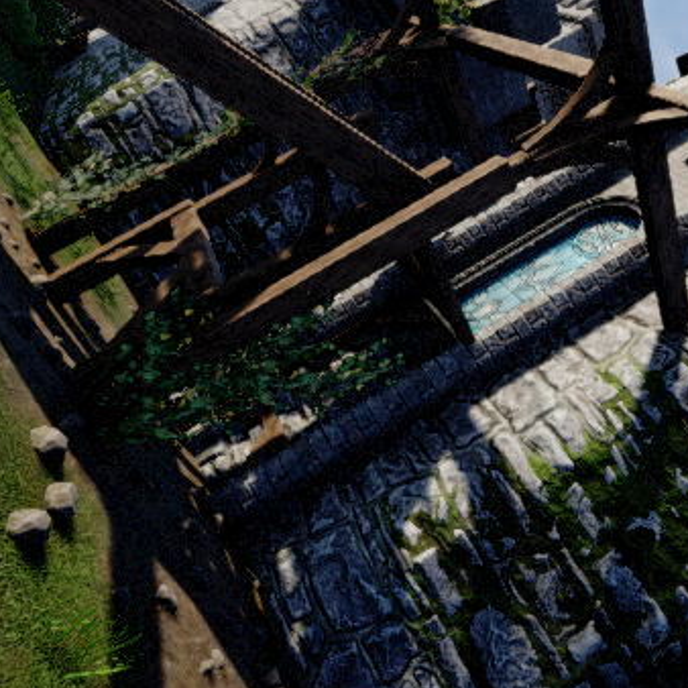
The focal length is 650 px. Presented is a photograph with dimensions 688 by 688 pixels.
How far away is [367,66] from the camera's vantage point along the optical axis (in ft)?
37.1

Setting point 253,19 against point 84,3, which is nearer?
point 84,3

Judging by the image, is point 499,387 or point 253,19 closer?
point 499,387

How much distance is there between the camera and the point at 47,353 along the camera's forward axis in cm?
779

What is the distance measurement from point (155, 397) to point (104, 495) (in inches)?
42.5

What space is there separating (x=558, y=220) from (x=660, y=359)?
412 cm

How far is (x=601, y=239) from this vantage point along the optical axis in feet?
36.5

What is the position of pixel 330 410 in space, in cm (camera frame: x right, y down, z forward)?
(-15, 108, 1080)

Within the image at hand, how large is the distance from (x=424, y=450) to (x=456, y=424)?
0.61m

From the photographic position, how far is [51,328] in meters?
9.71

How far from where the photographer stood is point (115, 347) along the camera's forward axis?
803cm

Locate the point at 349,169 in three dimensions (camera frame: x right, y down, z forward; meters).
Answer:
(0.10, -1.98, 7.54)

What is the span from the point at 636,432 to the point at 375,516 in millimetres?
3672

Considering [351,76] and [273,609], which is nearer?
[273,609]

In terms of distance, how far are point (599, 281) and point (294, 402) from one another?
543 centimetres

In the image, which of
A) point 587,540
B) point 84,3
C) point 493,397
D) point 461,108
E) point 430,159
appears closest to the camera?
point 84,3

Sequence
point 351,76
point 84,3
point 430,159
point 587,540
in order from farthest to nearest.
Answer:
1. point 430,159
2. point 351,76
3. point 587,540
4. point 84,3

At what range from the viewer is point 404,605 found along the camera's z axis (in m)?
8.16

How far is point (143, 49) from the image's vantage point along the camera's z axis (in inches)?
255

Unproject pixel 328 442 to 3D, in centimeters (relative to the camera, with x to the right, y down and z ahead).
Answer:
(-16, 143, 955)

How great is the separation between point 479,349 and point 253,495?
3.86 metres

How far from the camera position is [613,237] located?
36.1ft

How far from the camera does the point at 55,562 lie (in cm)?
504
